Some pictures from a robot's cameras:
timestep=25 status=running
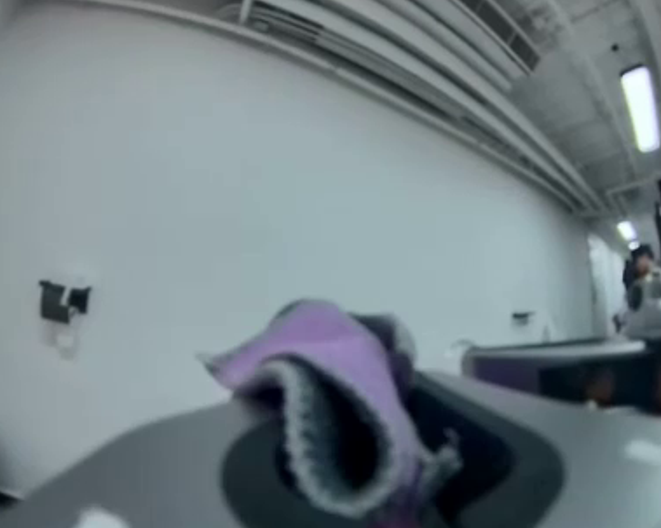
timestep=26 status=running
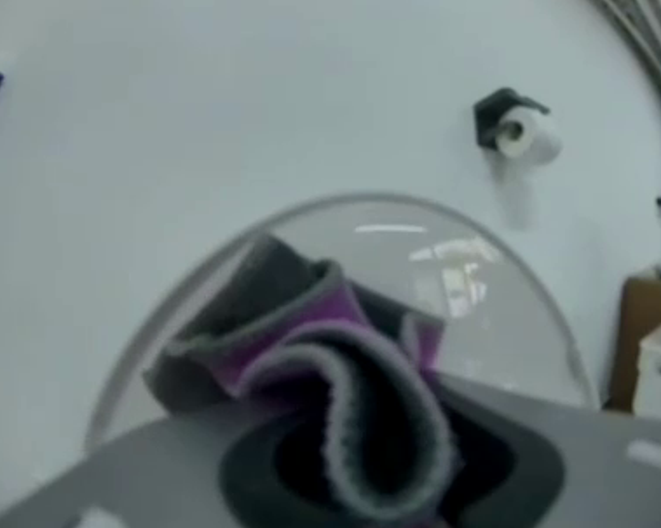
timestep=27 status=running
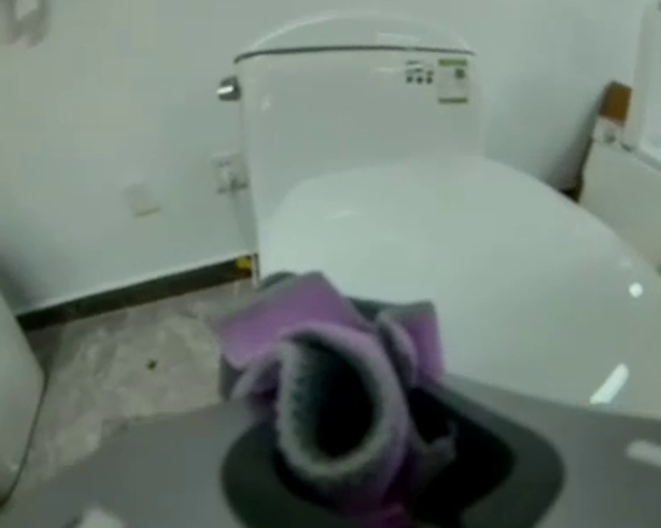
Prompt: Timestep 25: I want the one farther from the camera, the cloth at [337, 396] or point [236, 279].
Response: Point [236, 279].

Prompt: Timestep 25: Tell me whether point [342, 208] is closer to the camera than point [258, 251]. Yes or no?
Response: No.

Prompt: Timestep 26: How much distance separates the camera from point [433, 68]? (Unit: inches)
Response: Approx. 16.4 in.

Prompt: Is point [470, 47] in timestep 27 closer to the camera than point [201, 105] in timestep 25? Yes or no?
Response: Yes.

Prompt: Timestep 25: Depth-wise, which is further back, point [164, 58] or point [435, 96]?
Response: Point [435, 96].

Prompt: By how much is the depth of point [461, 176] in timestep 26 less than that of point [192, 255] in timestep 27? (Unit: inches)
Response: 13.6 in.

